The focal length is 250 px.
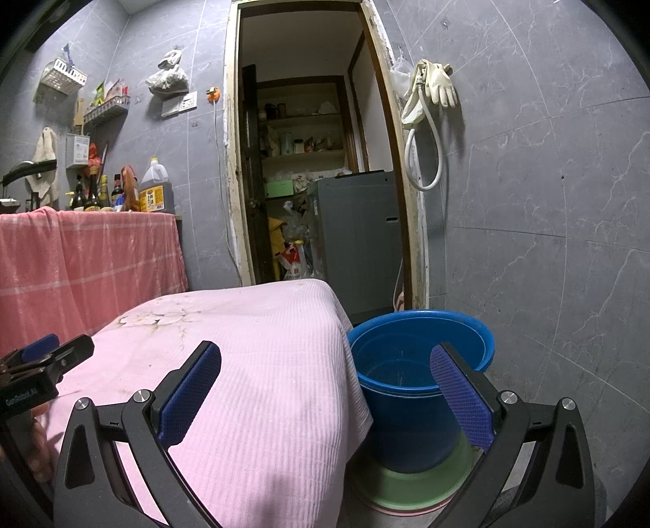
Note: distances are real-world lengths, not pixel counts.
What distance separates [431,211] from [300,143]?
1579 millimetres

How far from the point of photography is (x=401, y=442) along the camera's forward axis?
12.95 inches

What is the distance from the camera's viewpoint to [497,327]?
680 millimetres

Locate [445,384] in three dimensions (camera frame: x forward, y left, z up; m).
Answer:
(0.092, -0.054, -0.050)

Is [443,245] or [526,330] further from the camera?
[443,245]

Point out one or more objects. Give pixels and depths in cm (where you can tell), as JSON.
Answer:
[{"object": "green disc", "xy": [410, 487]}, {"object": "blue bucket", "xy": [479, 345], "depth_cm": 35.9}]

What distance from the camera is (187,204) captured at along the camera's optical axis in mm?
851

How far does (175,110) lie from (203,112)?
140 mm

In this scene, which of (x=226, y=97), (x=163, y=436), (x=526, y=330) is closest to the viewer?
(x=163, y=436)

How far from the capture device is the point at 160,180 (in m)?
0.763

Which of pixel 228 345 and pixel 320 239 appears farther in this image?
pixel 320 239

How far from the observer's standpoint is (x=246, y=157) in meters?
1.601

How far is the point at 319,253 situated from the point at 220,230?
0.739 meters

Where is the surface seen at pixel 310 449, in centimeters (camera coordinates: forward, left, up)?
(16.1, 0.9, -14.0)

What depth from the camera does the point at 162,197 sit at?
0.757 meters

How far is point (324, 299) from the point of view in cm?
41.6

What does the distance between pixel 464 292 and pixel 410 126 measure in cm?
67.5

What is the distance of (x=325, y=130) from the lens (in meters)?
2.057
